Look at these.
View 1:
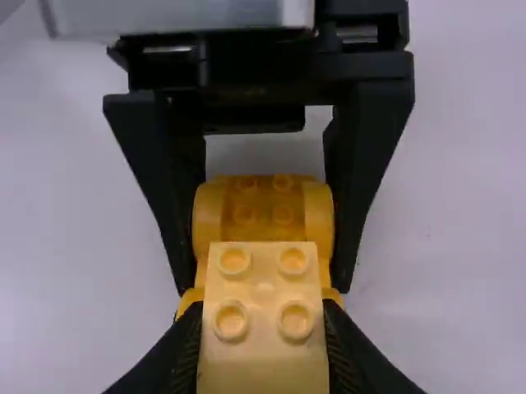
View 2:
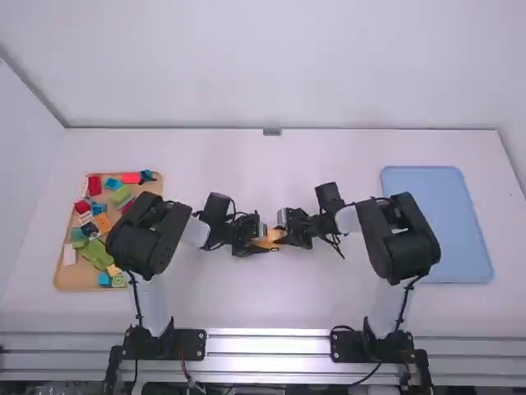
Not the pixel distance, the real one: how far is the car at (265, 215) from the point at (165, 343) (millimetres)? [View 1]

68

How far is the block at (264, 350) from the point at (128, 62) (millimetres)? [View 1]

101

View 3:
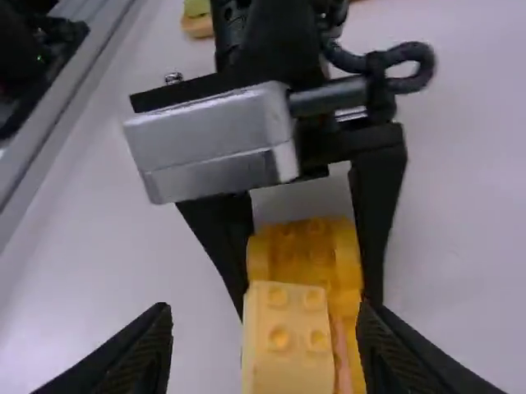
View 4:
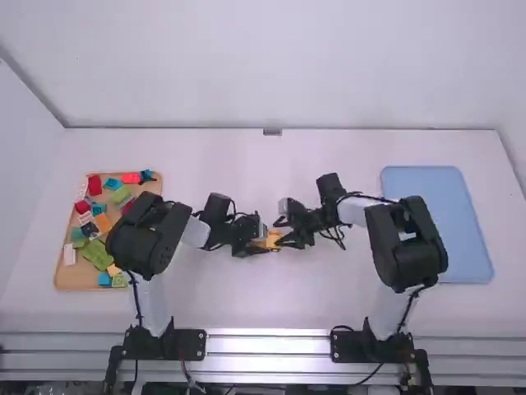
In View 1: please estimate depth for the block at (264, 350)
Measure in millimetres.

80

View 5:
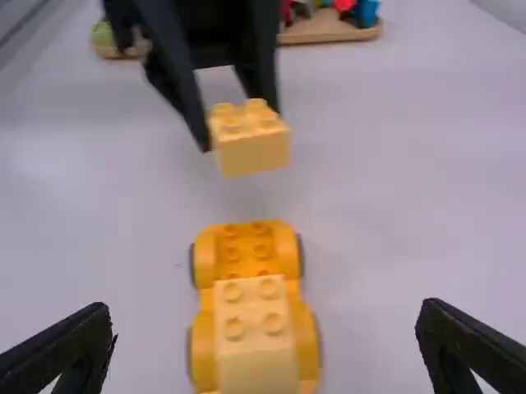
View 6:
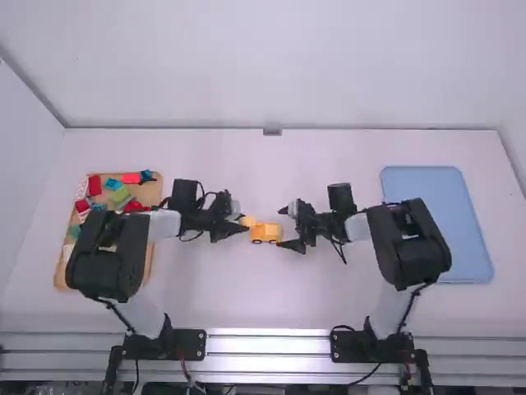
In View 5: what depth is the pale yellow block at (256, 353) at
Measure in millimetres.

127

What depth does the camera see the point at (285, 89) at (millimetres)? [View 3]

77

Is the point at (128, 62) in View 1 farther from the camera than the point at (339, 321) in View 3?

no

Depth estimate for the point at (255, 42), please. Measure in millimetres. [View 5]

158

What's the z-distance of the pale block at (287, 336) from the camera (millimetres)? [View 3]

123

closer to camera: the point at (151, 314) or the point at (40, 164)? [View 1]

point at (151, 314)

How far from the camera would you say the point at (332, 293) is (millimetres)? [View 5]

186

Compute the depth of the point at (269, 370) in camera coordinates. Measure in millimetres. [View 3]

116

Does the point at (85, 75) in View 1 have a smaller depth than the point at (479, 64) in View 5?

yes

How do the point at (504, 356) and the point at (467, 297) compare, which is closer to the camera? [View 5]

point at (504, 356)

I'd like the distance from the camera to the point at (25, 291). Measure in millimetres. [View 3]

228

